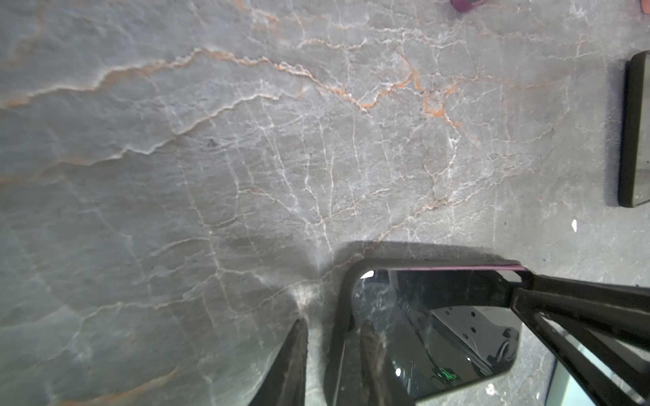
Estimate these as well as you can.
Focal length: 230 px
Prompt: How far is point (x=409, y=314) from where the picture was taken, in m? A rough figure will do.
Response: Maybe 0.12 metres.

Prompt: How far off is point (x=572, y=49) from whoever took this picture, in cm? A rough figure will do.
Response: Roughly 19 centimetres.

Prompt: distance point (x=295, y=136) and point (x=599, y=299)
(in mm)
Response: I'd say 191 millimetres.

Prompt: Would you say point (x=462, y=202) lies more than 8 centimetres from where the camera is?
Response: yep

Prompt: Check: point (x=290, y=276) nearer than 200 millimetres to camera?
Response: yep

